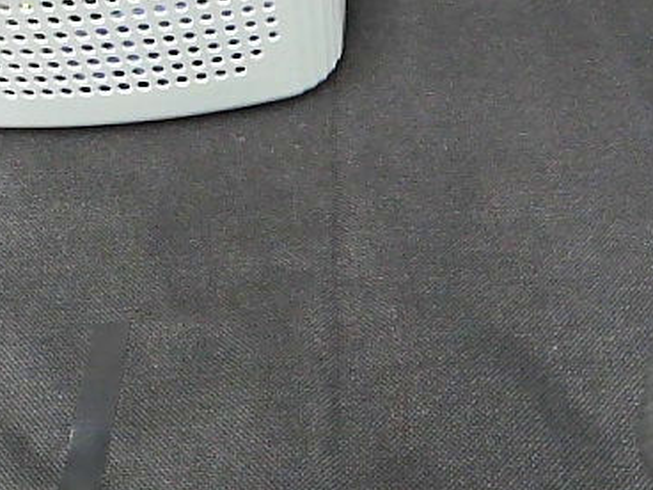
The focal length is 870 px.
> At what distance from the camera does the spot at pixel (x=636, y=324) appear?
14.8 inches
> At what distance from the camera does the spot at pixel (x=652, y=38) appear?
18.3 inches
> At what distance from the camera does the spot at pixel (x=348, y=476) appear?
13.9 inches
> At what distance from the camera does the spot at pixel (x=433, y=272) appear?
15.7 inches
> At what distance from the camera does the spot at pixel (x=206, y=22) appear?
16.0 inches
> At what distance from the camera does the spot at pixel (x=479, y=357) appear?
14.8 inches
